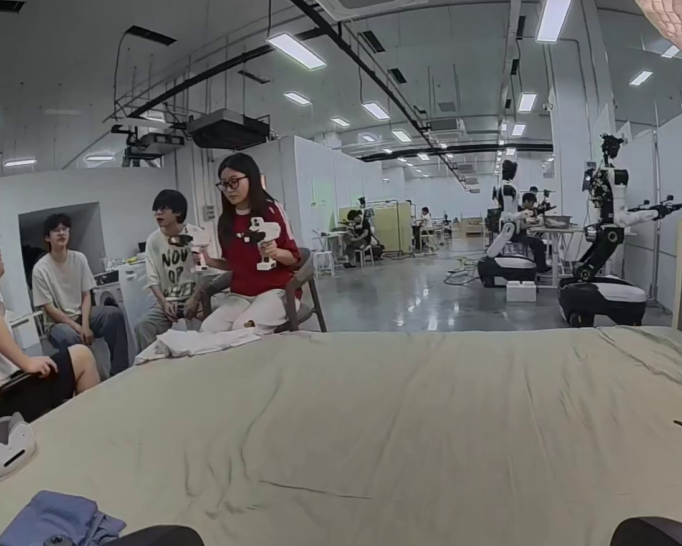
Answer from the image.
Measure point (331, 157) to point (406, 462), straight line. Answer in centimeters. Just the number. 790
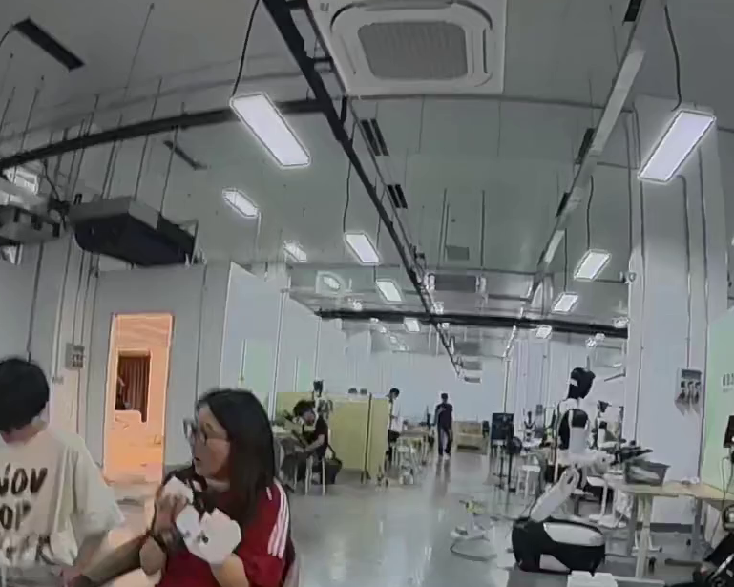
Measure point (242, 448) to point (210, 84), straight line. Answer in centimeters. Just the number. 584
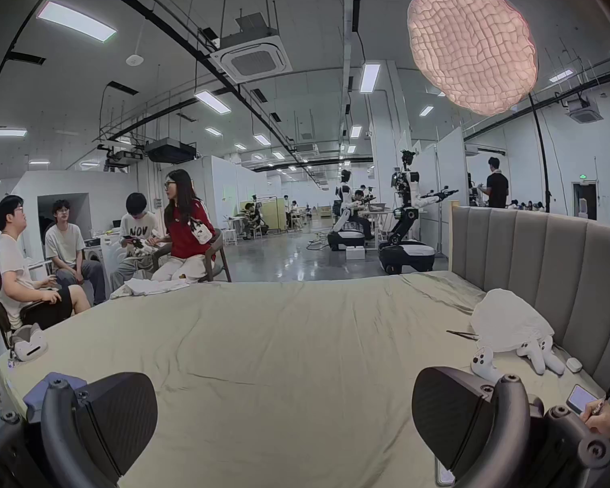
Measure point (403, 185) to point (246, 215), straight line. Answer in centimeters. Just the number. 546
